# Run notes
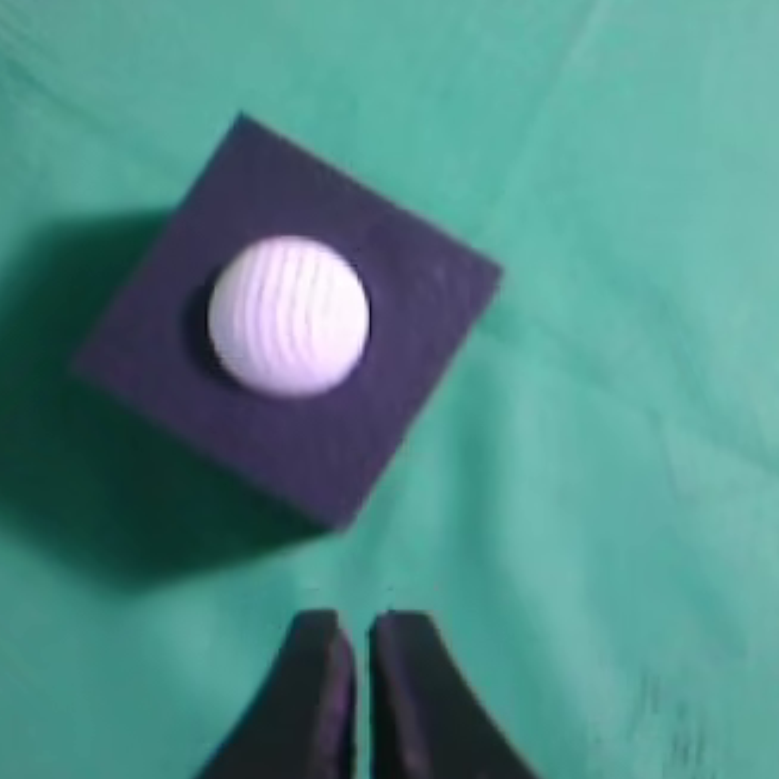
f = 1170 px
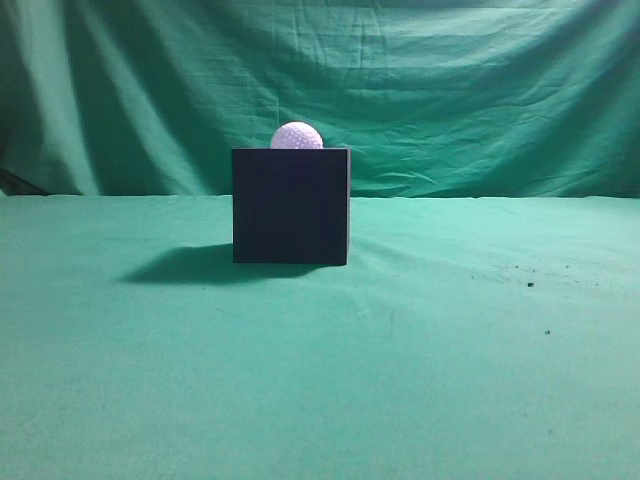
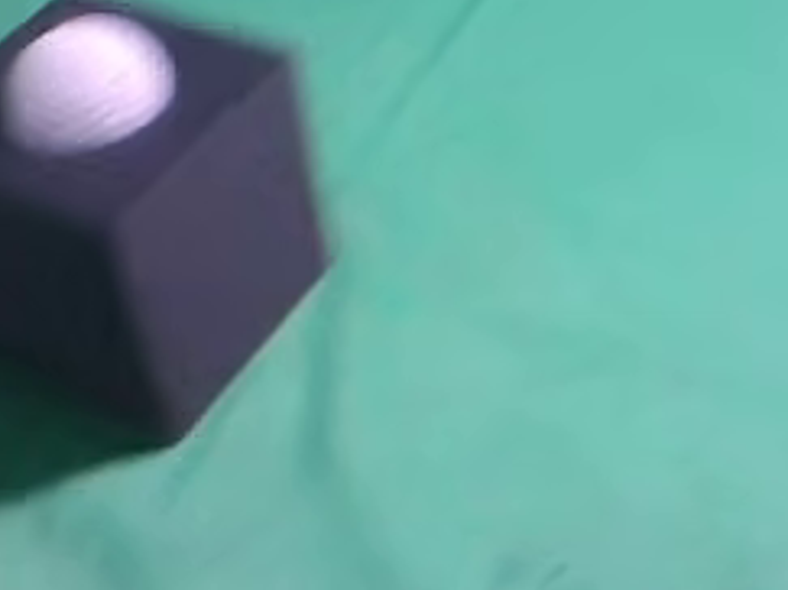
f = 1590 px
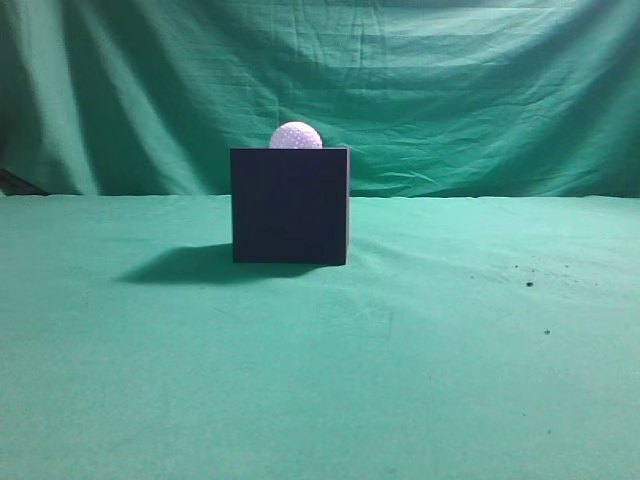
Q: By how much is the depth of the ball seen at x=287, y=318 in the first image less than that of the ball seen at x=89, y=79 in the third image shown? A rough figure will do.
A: 122 mm
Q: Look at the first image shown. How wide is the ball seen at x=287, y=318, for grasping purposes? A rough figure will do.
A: ~40 mm
